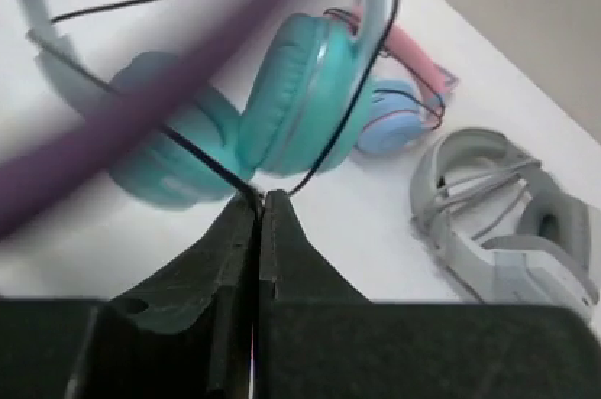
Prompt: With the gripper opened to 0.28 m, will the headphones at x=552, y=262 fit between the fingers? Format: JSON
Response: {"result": true}

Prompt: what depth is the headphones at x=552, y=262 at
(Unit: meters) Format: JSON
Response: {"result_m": 0.515}

